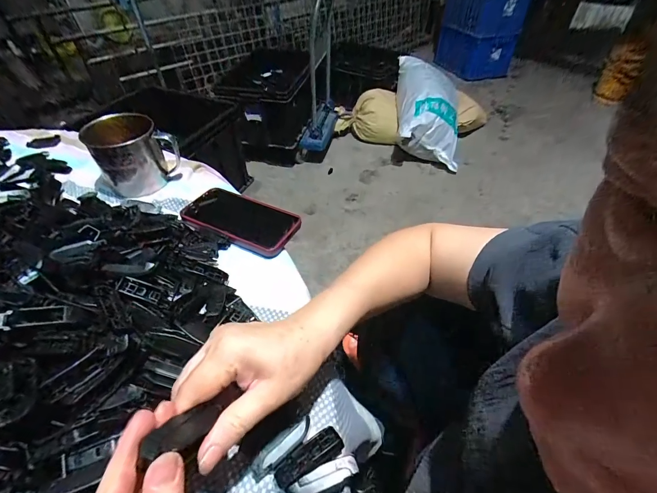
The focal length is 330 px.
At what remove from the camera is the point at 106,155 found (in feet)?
1.490

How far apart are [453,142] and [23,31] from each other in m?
2.669

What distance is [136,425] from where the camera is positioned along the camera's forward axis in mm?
179

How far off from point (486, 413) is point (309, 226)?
136.5cm

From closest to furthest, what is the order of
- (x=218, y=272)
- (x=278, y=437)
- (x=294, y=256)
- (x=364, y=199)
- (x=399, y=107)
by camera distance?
1. (x=278, y=437)
2. (x=218, y=272)
3. (x=294, y=256)
4. (x=364, y=199)
5. (x=399, y=107)

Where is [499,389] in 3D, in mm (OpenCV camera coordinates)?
(141, 118, 271)

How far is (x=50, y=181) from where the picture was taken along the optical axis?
493 millimetres

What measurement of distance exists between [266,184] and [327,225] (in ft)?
1.961

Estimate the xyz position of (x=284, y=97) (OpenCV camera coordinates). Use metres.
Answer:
(-0.239, -0.805, 1.779)

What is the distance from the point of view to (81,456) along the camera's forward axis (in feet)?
0.754

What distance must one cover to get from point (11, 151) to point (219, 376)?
679mm

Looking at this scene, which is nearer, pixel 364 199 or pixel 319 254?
pixel 319 254

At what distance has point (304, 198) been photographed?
6.666ft

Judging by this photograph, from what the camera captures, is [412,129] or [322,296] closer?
[322,296]

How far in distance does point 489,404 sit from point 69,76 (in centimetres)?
292.8

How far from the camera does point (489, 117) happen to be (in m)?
2.479

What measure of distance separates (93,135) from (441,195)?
163.0 centimetres

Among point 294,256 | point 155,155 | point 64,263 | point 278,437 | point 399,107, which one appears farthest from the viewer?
point 399,107

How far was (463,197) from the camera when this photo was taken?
177.7 cm

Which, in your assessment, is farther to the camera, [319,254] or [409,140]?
[409,140]

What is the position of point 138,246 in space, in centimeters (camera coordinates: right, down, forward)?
(-21.4, 0.0, 36.9)

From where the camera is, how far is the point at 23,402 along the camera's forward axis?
220 mm

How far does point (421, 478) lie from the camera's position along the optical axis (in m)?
0.401
